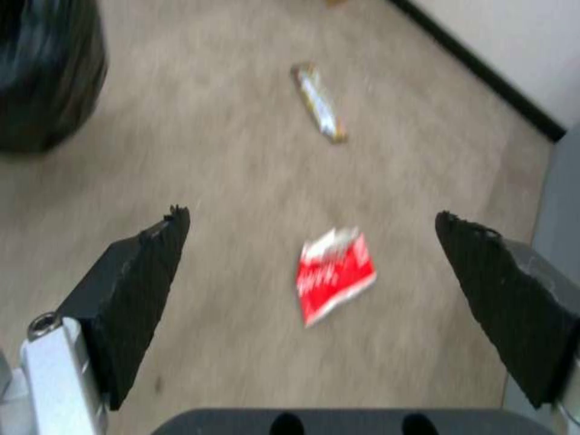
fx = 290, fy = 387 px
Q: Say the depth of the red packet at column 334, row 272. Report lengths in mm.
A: 523 millimeters
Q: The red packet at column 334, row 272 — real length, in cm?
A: 15.7 centimeters
